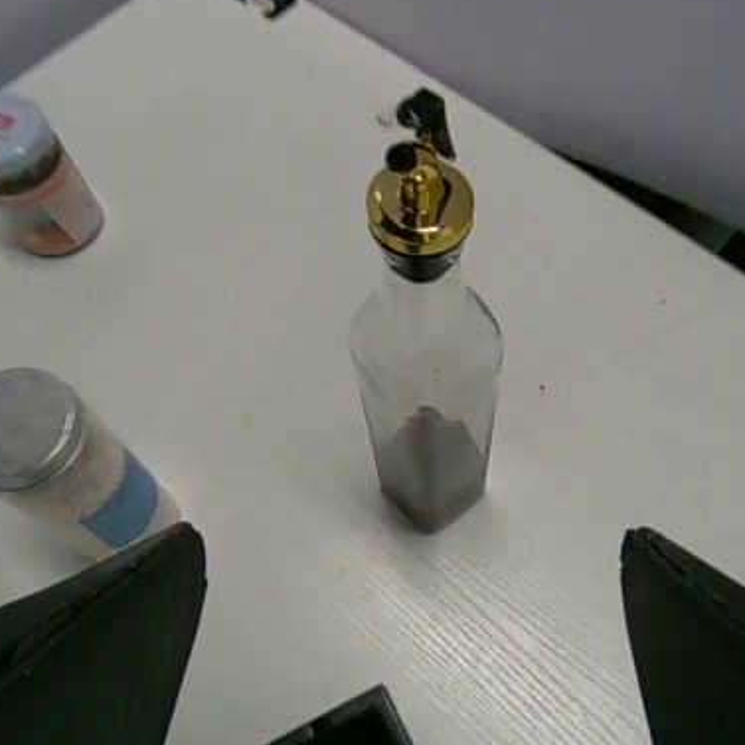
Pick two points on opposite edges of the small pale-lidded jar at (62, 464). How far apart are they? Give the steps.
Physical span ≈ 5.2 cm
Endpoints: (19, 505), (104, 426)
Span in the image = √((104 − 19)² + (505 − 426)²) = 116 px
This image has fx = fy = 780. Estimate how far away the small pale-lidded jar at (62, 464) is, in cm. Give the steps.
Depth = focal length × physical span ÷ span in the image = 780 × 5.2 ÷ 116 = 35.0 cm
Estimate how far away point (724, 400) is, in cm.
51.4
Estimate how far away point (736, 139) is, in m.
0.52
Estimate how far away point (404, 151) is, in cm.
23.5
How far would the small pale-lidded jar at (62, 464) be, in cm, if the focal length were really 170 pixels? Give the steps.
Depth = focal length × physical span ÷ span in the image = 170 × 5.2 ÷ 116 = 7.6 cm
